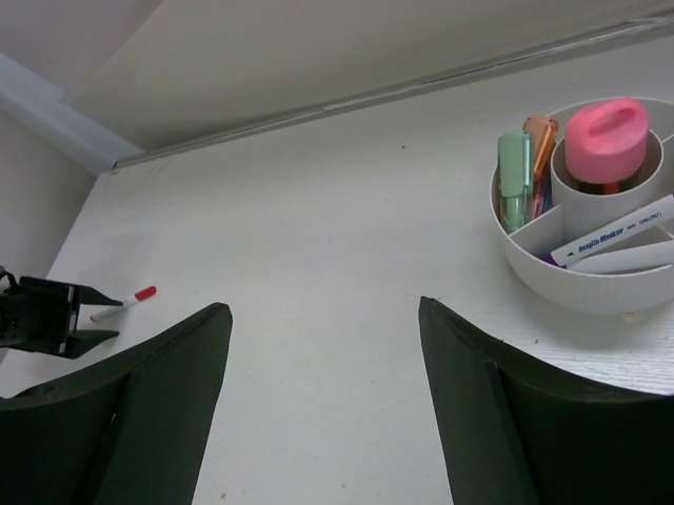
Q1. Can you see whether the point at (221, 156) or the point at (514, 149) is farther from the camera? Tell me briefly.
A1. The point at (221, 156), I'd say.

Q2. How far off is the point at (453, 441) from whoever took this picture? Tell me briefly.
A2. That's 10.8 cm.

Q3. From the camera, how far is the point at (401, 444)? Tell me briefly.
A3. The point at (401, 444) sits about 34.9 cm away.

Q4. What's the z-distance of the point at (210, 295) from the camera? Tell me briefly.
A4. About 53.7 cm.

